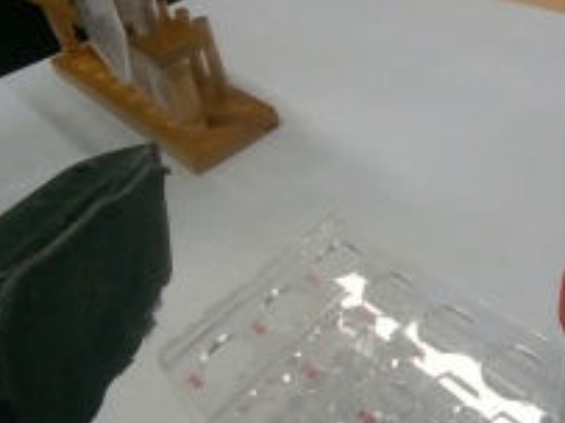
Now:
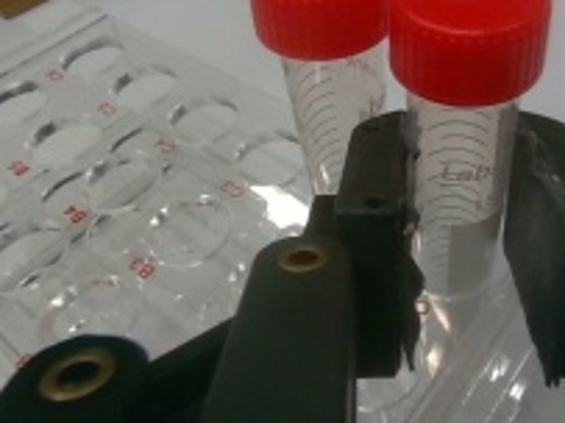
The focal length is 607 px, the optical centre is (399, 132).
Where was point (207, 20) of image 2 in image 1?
[370, 181]
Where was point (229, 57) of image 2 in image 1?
[395, 219]
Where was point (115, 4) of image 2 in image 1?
[287, 162]
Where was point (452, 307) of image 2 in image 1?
out of view
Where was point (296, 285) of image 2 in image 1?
on the gripper
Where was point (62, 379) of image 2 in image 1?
on the gripper
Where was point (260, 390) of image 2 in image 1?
on the gripper
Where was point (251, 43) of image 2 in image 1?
[413, 205]
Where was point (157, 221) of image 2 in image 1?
out of view
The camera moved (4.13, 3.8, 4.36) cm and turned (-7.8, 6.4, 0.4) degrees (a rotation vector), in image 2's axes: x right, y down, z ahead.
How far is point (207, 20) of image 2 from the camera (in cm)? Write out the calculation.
In image 1: (370, 181)
Lens distortion: small
With the camera's turn undone = (370, 181) rotated by (7.8, -6.4, -0.4) degrees = (301, 99)
Parallax in x = 301 - 207 = 94 px
Pixels from centre = 301 - 399 = -98 px
Depth = (focal length × move right - pixels from centre × move ahead) / parallax = (607 × 4.13 - (-98) × 4.36) / 94 = (2506.91 - (-427.28)) / 94 = 2934.19 / 94 = 31.2 cm
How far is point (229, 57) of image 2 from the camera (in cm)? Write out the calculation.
In image 1: (395, 219)
Lens distortion: small
With the camera's turn undone = (395, 219) rotated by (7.8, -6.4, -0.4) degrees = (327, 136)
Parallax in x = 327 - 229 = 98 px
Pixels from centre = 327 - 399 = -72 px
Depth = (focal length × move right - pixels from centre × move ahead) / parallax = (607 × 4.13 - (-72) × 4.36) / 98 = (2506.91 - (-313.92)) / 98 = 2820.83 / 98 = 28.8 cm
